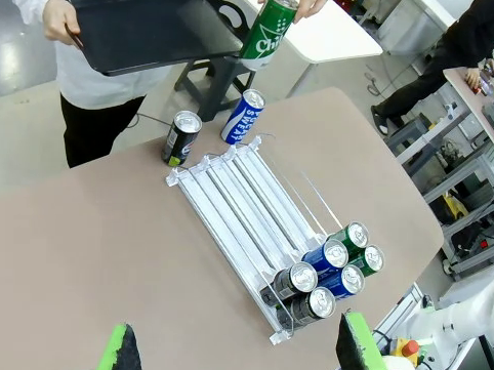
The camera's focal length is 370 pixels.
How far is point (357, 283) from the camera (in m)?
0.597
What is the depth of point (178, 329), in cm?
61.2
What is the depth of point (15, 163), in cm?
153.2
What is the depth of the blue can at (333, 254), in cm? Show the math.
Actual size: about 6.5 cm
Opposite edges: (314, 267), (345, 247)
Apparent size = sqrt((345 - 314)^2 + (267 - 247)^2) = 37 px
Distance from the camera = focal length * actual size / apparent size = 370 * 6.5 / 37 = 65.0 cm
